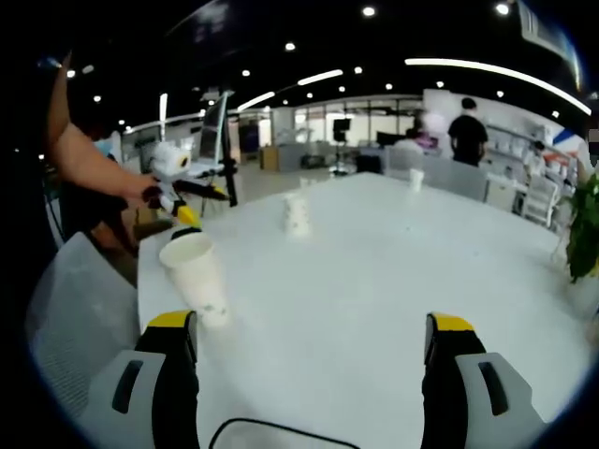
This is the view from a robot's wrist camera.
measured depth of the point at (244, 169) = 5.74 meters
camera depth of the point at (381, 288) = 0.28 meters
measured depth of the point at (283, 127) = 5.38 meters
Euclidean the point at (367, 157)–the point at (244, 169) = 3.66 meters
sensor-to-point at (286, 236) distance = 0.45 meters
